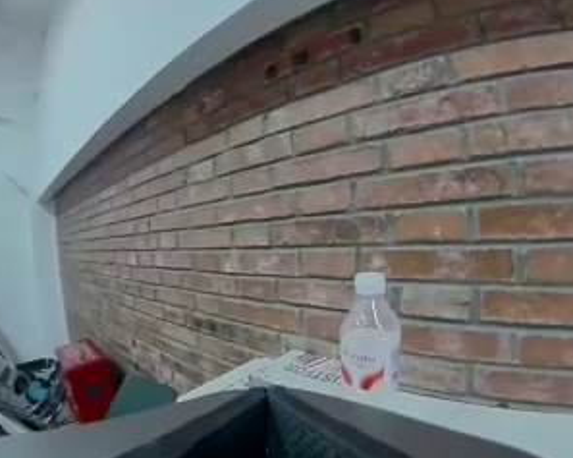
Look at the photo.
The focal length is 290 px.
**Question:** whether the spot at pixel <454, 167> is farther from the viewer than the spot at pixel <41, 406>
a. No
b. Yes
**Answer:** a

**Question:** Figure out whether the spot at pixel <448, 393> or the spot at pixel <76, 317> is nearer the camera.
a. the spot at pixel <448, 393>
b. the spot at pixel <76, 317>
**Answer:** a

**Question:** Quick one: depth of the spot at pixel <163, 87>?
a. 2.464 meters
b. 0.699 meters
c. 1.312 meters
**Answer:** b

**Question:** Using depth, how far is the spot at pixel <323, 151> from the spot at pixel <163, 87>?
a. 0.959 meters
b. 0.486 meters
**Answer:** b

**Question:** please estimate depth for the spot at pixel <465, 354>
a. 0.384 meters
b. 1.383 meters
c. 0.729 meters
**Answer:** a

